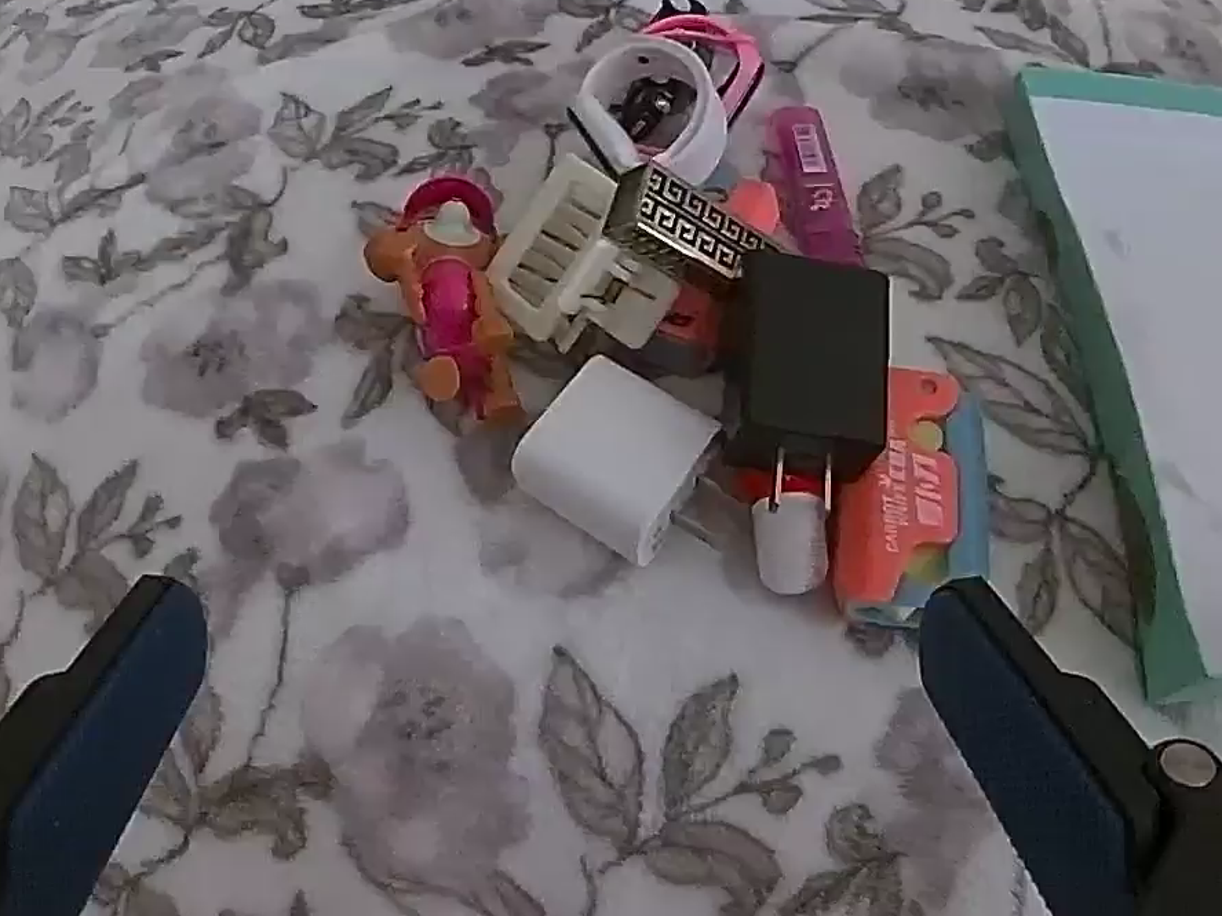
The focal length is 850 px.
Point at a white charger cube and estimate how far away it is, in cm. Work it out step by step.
Pixel: (612, 460)
Endpoints: (544, 412), (686, 498)
Span in pixels = √((686 - 544)² + (498 - 412)²) = 166 px
Actual span ≈ 4.4 cm
Depth = focal length × actual span / span in pixels = 850 × 4.4 / 166 = 22.5 cm
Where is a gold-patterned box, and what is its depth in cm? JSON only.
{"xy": [684, 229], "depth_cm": 22.4}
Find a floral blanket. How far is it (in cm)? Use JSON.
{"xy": [422, 773], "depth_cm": 19.6}
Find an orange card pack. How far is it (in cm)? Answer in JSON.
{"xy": [915, 497], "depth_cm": 20.2}
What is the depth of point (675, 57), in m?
0.272
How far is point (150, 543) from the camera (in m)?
0.243
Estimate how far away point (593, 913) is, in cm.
17.0
